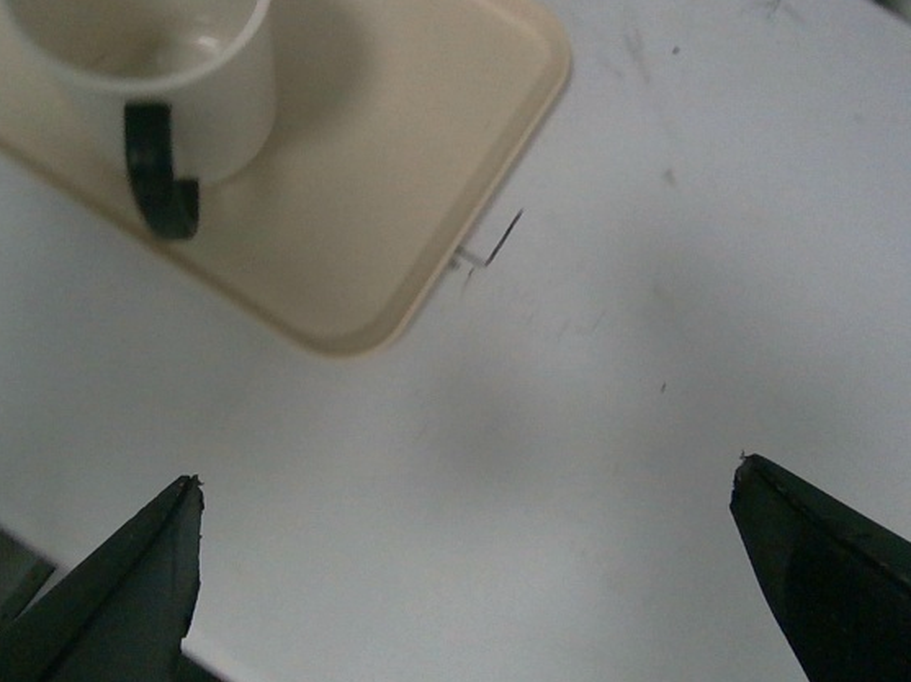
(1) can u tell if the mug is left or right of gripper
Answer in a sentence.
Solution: With respect to the fingers, the mug is located on the left.
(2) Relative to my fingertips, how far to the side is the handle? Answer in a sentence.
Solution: The side offset from the fingertips to the handle works out to 8.9 cm left.
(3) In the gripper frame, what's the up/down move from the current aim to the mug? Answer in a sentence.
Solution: The TCP, moving up or down in the tool frame to center on the mug, needs to go 3.2 cm up.
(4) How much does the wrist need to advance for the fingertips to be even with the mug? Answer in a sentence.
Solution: Along the gripper's pointing direction, the mug lies ahead of the fingertips by 26.8 cm.
